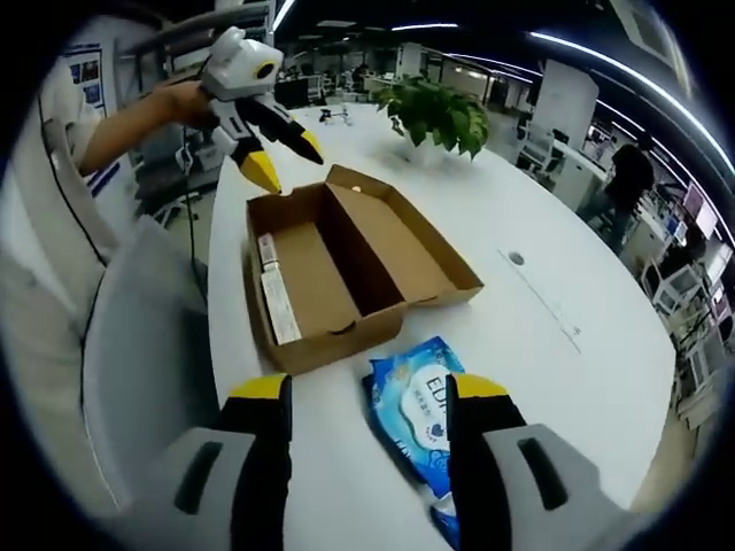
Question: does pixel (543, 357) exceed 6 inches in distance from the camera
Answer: yes

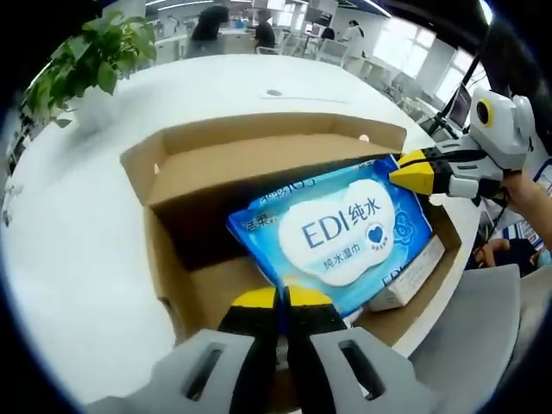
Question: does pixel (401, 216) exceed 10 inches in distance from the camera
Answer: no

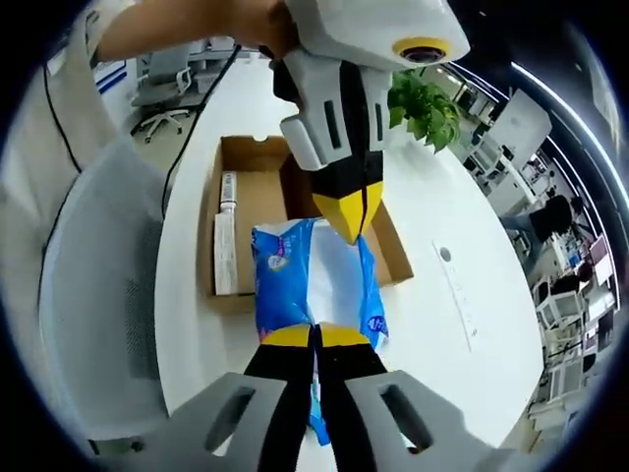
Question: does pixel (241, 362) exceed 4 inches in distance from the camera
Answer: yes

